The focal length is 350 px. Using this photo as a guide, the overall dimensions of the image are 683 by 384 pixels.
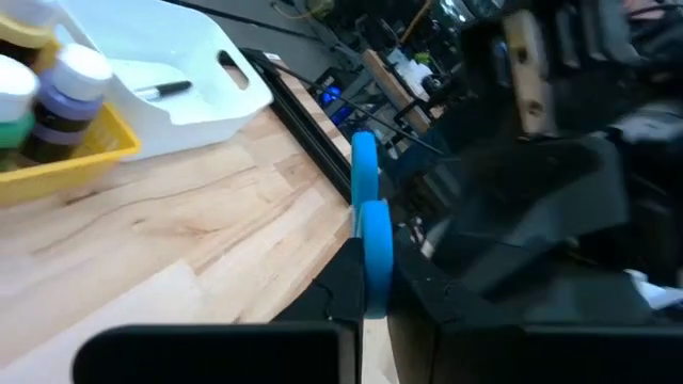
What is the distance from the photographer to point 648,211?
128 mm

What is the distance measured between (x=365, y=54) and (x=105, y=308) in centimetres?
179.9

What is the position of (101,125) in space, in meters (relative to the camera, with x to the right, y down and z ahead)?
(-0.183, -0.053, 0.260)

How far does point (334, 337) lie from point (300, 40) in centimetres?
439.6

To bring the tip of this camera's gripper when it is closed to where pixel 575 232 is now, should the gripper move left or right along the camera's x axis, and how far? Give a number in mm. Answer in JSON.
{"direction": "right", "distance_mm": 68}

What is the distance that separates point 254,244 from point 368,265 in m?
0.31

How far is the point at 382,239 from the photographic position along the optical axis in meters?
0.09

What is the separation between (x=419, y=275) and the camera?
0.08 m

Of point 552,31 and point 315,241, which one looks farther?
point 315,241

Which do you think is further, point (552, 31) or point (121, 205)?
point (121, 205)

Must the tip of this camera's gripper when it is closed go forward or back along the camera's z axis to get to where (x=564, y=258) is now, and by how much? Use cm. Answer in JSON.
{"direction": "forward", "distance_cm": 2.3}

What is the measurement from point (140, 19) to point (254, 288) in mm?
297

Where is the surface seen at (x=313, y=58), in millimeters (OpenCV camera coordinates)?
(-350, -1578, 3962)

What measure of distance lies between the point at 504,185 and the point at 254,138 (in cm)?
41.4

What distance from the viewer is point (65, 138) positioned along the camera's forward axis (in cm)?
23.1

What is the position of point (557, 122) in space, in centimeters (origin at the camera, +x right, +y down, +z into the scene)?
(8.4, -2.9, 13.5)

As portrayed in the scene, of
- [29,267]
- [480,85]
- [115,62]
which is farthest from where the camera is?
[115,62]

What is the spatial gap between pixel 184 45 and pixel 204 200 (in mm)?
205

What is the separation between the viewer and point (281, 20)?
3914mm

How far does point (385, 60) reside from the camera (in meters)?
1.92

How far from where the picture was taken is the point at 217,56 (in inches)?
17.02

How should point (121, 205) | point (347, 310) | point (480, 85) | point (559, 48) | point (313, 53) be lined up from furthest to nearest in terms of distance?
point (313, 53) → point (121, 205) → point (480, 85) → point (559, 48) → point (347, 310)

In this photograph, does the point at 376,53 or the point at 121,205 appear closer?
the point at 121,205

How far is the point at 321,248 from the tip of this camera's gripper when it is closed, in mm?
355

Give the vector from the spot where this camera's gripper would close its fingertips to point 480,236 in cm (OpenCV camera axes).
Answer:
(3.8, -0.5, 1.2)

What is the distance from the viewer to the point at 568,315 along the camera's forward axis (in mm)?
118

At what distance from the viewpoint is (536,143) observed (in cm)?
13.3
